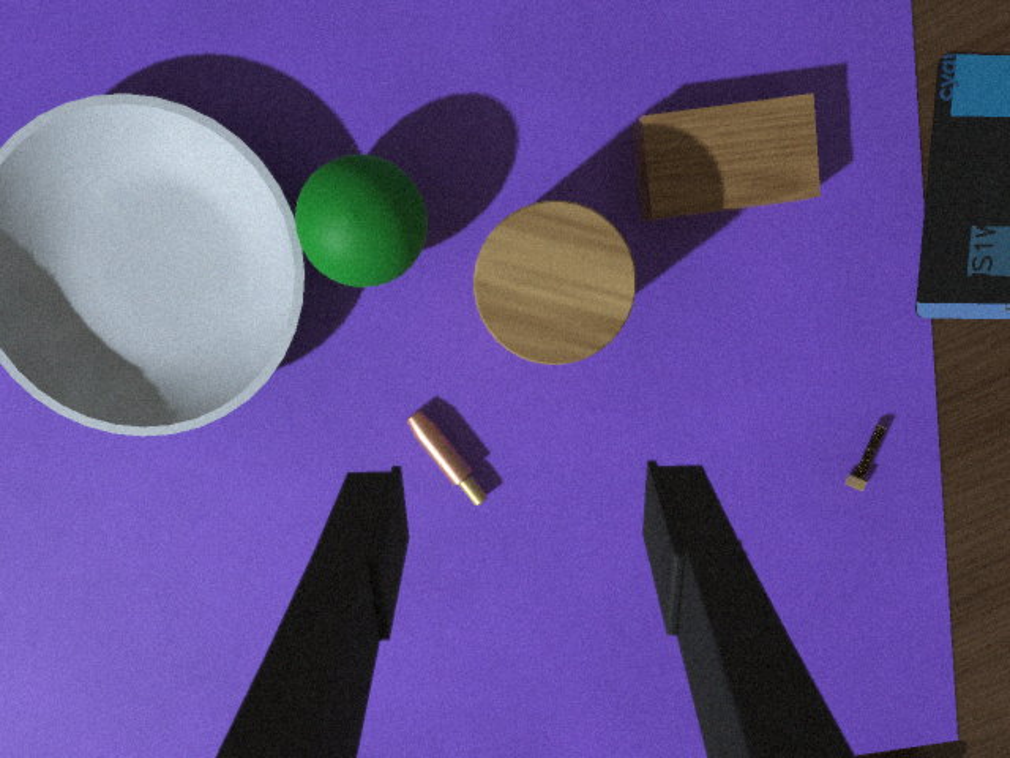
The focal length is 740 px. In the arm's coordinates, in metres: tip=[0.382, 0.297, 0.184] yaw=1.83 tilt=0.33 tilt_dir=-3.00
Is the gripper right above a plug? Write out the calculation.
Plug: at (445, 455)
Spot straight below the gripper: (503, 359)
Offset right in the picture ≈ -0.021 m
Offset up in the picture ≈ -0.031 m
Picture right, in the arm's axes = (cos(yaw), sin(yaw)) = (cos(1.83), sin(1.83)) = (-0.256, 0.967)
Picture up, in the arm's axes = (-sin(yaw), cos(yaw)) = (-0.967, -0.256)
Move = offset right * picture right + offset up * picture up = -0.021 * (-0.256, 0.967) + (-0.031) * (-0.967, -0.256) = (0.035, -0.012) m
Target = tip + move = (0.382, 0.297) + (0.035, -0.012) = (0.417, 0.285) m
Distance to move = sqrt(0.035^2 + (-0.012)^2) = 0.037 m
Lined up (within 0.02 m)? 0.037 >= 0.02, so no
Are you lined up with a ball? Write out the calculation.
Ball: at (362, 220)
Spot straight below the gripper: (503, 359)
Offset right in the picture ≈ -0.039 m
Offset up in the picture ≈ 0.045 m
Picture right, in the arm's axes = (cos(yaw), sin(yaw)) = (cos(1.83), sin(1.83)) = (-0.256, 0.967)
Picture up, in the arm's axes = (-sin(yaw), cos(yaw)) = (-0.967, -0.256)
Move = offset right * picture right + offset up * picture up = -0.039 * (-0.256, 0.967) + 0.045 * (-0.967, -0.256) = (-0.034, -0.049) m
Target = tip + move = (0.382, 0.297) + (-0.034, -0.049) = (0.348, 0.248) m
Distance to move = sqrt((-0.034)^2 + (-0.049)^2) = 0.060 m
Lined up (within 0.02 m)? 0.060 >= 0.02, so no
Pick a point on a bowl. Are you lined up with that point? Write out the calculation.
Bowl: at (142, 266)
Spot straight below the gripper: (503, 359)
Offset right in the picture ≈ -0.117 m
Offset up in the picture ≈ 0.035 m
Picture right, in the arm's axes = (cos(yaw), sin(yaw)) = (cos(1.83), sin(1.83)) = (-0.256, 0.967)
Picture up, in the arm's axes = (-sin(yaw), cos(yaw)) = (-0.967, -0.256)
Move = offset right * picture right + offset up * picture up = -0.117 * (-0.256, 0.967) + 0.035 * (-0.967, -0.256) = (-0.004, -0.122) m
Target = tip + move = (0.382, 0.297) + (-0.004, -0.122) = (0.378, 0.175) m
Distance to move = sqrt((-0.004)^2 + (-0.122)^2) = 0.122 m
Lined up (within 0.02 m)? 0.122 >= 0.02, so no
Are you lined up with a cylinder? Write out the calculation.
Cylinder: at (554, 281)
Spot straight below the gripper: (503, 359)
Offset right in the picture ≈ 0.014 m
Offset up in the picture ≈ 0.026 m
Picture right, in the arm's axes = (cos(yaw), sin(yaw)) = (cos(1.83), sin(1.83)) = (-0.256, 0.967)
Picture up, in the arm's axes = (-sin(yaw), cos(yaw)) = (-0.967, -0.256)
Move = offset right * picture right + offset up * picture up = 0.014 * (-0.256, 0.967) + 0.026 * (-0.967, -0.256) = (-0.029, 0.007) m
Target = tip + move = (0.382, 0.297) + (-0.029, 0.007) = (0.353, 0.304) m
Distance to move = sqrt((-0.029)^2 + 0.007^2) = 0.030 m
Lined up (within 0.02 m)? 0.030 >= 0.02, so no
